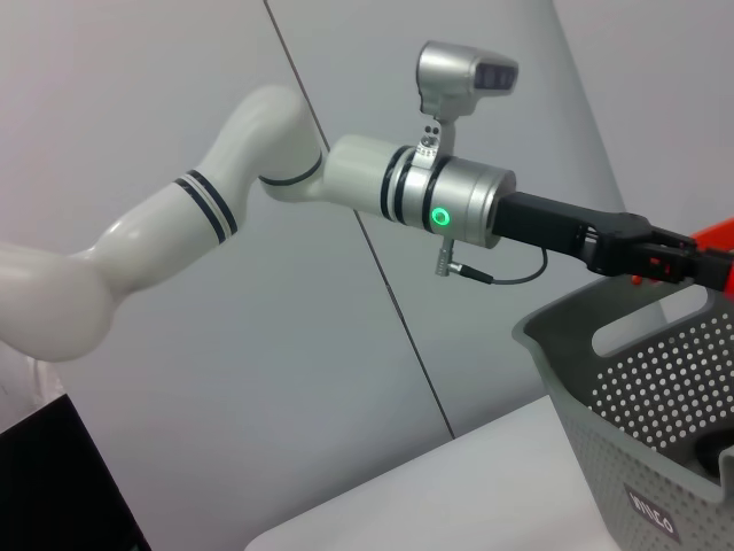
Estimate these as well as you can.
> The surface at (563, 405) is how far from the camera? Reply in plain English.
48.1 centimeters or so.
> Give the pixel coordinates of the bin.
(665, 390)
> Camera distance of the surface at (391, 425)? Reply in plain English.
Estimated at 87.4 centimeters.
